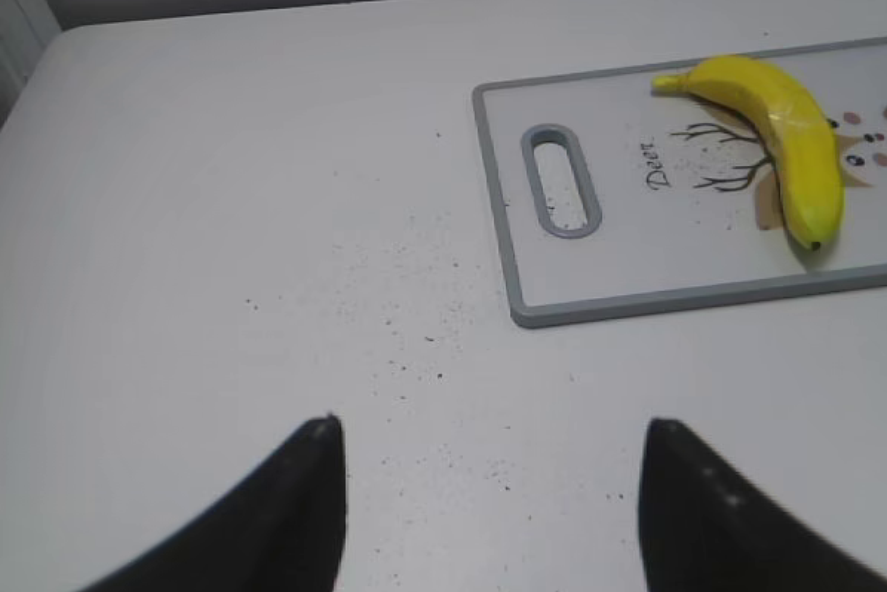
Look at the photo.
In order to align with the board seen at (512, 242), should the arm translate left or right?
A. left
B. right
B. right
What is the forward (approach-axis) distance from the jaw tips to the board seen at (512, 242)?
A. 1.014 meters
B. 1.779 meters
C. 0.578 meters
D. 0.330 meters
D. 0.330 meters
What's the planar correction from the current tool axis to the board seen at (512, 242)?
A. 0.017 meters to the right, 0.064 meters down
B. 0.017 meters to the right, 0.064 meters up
A. 0.017 meters to the right, 0.064 meters down
